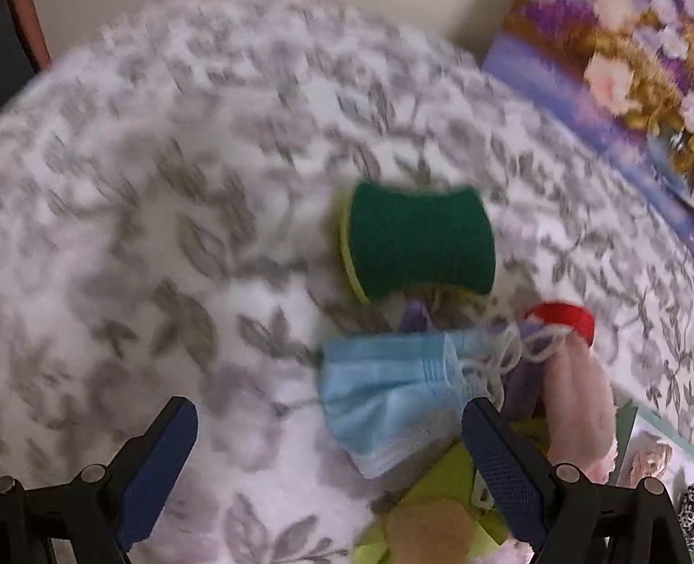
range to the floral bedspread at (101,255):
0.205 m
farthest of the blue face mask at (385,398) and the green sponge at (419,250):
the green sponge
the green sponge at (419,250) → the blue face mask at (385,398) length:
0.093 m
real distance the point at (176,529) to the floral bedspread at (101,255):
0.192 m
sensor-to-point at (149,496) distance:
0.065 m
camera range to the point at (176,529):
0.151 m
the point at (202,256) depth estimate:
0.218 m
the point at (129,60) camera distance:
0.293 m
